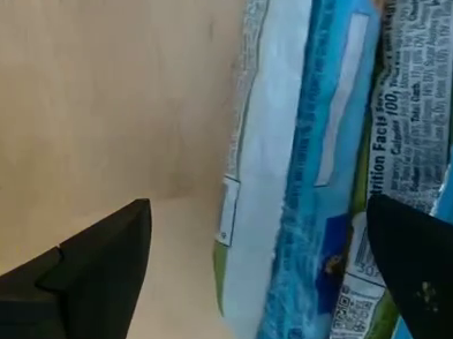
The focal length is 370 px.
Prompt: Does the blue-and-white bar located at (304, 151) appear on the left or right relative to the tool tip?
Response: Right.

